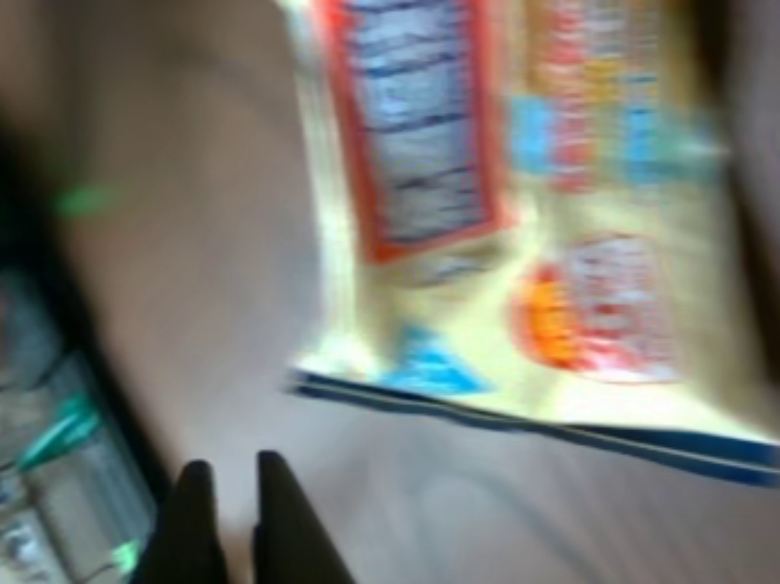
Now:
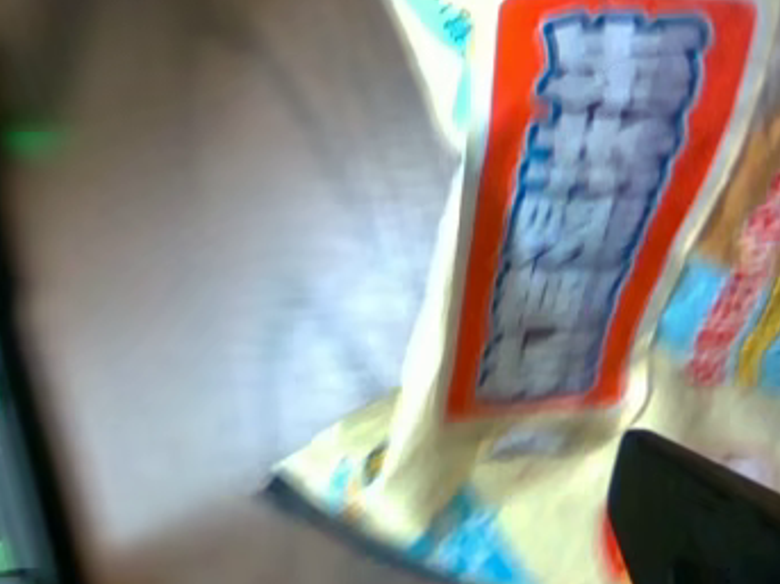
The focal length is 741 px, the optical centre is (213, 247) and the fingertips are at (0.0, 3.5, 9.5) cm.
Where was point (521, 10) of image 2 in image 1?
out of view
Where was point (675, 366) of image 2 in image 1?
[546, 182]
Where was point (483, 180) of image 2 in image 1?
[331, 78]
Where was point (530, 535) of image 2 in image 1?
[475, 343]
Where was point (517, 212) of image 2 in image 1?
[365, 93]
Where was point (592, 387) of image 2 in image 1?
[485, 213]
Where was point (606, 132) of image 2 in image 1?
[406, 20]
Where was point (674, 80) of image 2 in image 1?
out of view
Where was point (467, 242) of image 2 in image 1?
[336, 126]
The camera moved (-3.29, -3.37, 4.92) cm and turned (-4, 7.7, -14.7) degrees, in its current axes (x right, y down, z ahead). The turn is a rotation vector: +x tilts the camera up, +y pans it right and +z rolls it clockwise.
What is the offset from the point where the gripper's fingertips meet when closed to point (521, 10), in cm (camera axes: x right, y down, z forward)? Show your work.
Match in image 1: out of view, so can't triangulate
Depth by eye: about 12.4 cm
Right of the camera = (x - centre x) * depth / focal length = (521 - 213) * 12.4 / 741 = 5.2 cm
Down from the camera = (y - centre y) * depth / focal length = (10 - 247) * 12.4 / 741 = -4.0 cm
From the fingertips = (right, down, depth) - fingertips = (5.2, -4.0, 12.4) - (0.0, 3.5, 9.5) = (5.2, -7.5, 2.9) cm
Would closing now pinch that exact spot? no
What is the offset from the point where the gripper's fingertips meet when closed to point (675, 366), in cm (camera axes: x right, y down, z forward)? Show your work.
Match in image 1: (546, 182)
Lens distortion: small
With the camera's turn undone = (546, 182) rotated by (4, -7.7, 14.7) degrees = (446, 205)
Shift in x = 446 - 675 = -229 px
Pixels from centre = 446 - 213 = 233 px
Depth = (focal length * move right - pixels from centre * move ahead) / shift = (741 * (-3.29) - 233 * 4.92) / (-229) = (-2437.89 - 1146.36) / (-229) = -3584.25 / (-229) = 15.7 cm
Right of the camera = (x - centre x) * depth / focal length = (675 - 213) * 15.7 / 741 = 9.8 cm
Down from the camera = (y - centre y) * depth / focal length = (366 - 247) * 15.7 / 741 = 2.5 cm
From the fingertips = (right, down, depth) - fingertips = (9.8, 2.5, 15.7) - (0.0, 3.5, 9.5) = (9.8, -1.0, 6.2) cm
Would closing now pinch that exact spot? no
